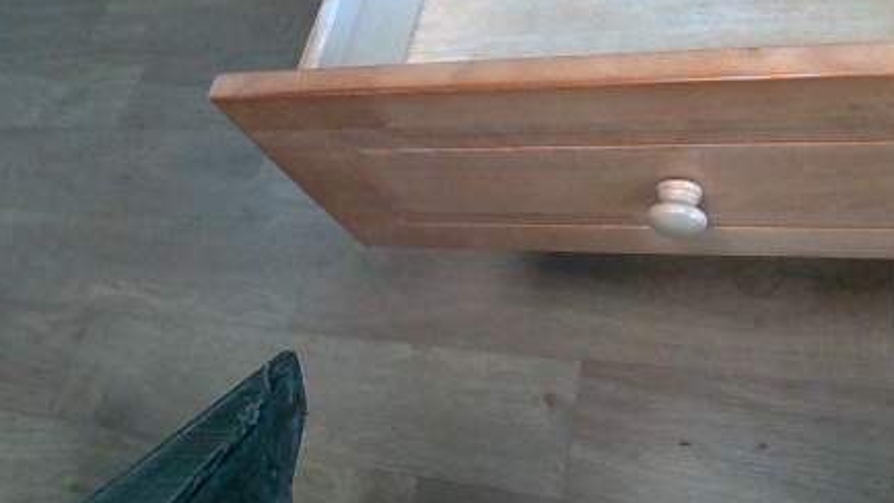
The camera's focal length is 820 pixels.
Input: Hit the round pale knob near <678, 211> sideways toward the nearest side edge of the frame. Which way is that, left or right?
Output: Right.
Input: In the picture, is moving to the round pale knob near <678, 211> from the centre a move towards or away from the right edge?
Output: Towards.
